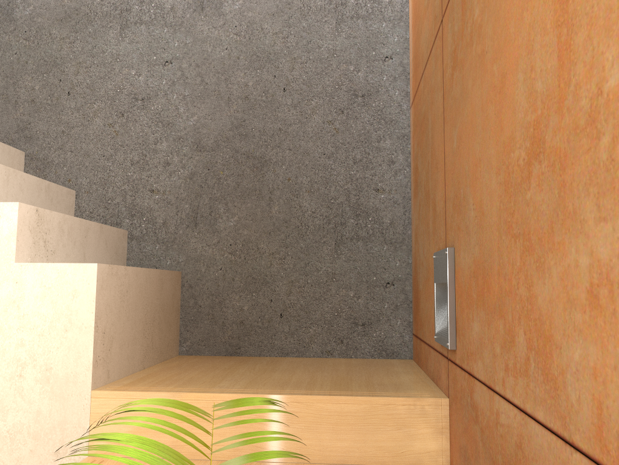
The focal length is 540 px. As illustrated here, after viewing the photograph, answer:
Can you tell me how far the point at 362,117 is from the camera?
237 centimetres

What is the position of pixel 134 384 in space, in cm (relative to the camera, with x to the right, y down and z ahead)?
(-53, 46, 163)

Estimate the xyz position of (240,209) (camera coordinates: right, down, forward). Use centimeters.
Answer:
(-30, -10, 236)

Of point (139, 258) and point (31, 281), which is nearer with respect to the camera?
point (31, 281)

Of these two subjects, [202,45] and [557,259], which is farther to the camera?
[202,45]

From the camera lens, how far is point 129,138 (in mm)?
2429

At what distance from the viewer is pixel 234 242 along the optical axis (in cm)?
235

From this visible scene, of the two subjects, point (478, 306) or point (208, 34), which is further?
point (208, 34)

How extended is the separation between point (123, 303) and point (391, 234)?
1132 mm

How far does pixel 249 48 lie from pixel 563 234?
2027 mm

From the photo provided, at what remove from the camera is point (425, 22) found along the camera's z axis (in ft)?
6.26

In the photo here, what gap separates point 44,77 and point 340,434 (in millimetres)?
2095

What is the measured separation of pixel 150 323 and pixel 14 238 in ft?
1.92

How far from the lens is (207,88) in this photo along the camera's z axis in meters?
2.43

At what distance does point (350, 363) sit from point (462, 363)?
34.1 inches

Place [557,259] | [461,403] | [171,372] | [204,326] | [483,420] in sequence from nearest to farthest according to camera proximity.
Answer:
[557,259], [483,420], [461,403], [171,372], [204,326]

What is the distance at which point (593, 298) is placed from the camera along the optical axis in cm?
60

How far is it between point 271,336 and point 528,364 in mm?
1574

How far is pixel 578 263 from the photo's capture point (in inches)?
25.4

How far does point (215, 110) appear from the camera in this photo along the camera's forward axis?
7.93ft

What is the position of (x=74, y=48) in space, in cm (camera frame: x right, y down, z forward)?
(-109, -85, 249)

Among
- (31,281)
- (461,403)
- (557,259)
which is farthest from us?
(31,281)

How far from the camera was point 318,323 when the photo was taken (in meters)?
2.29
